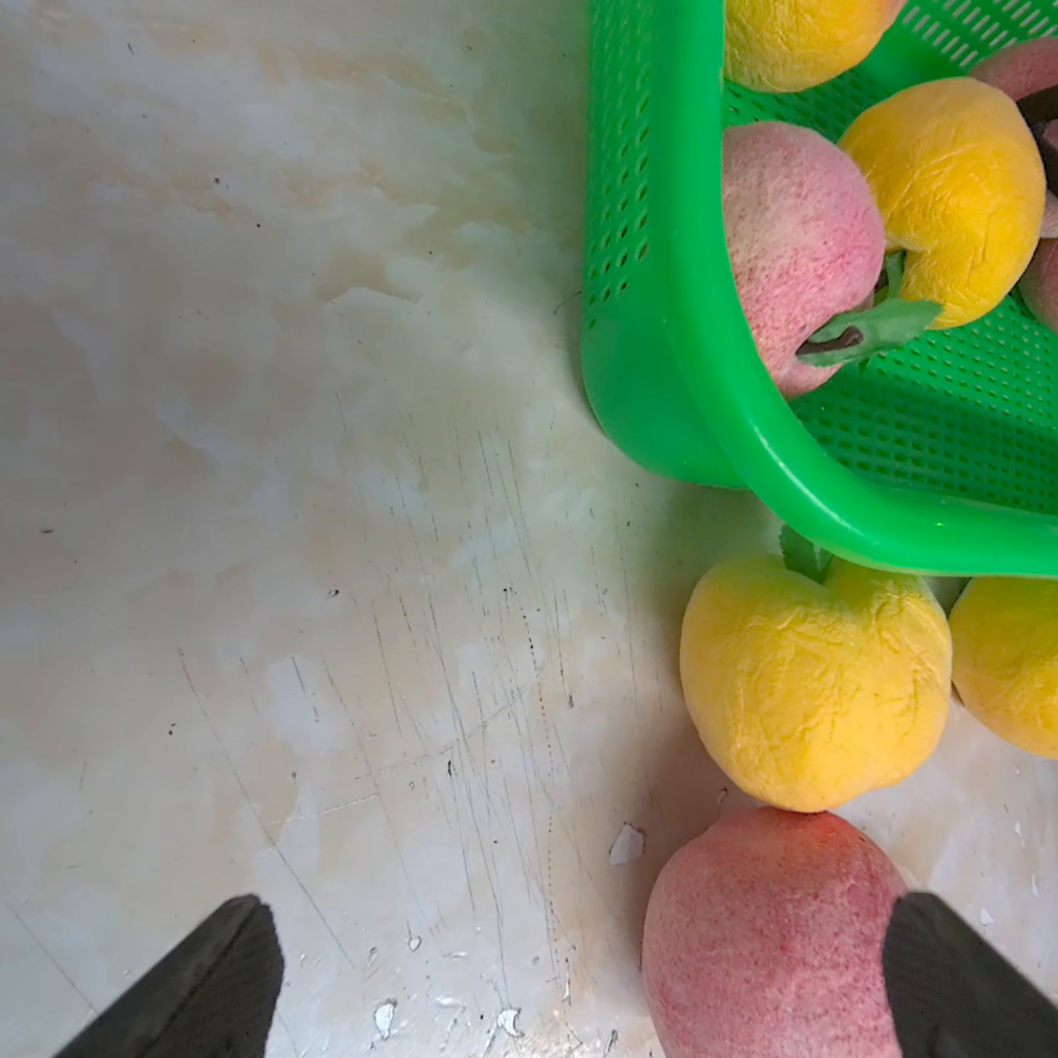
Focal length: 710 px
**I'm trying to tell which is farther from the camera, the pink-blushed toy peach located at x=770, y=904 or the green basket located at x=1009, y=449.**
the green basket

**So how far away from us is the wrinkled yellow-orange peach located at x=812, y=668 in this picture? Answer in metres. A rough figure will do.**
approx. 0.18 metres

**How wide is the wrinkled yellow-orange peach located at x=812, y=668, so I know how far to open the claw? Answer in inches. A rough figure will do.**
approx. 3 inches

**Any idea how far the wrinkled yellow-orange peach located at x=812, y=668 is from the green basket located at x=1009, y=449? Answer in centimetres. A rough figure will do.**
approx. 23 centimetres

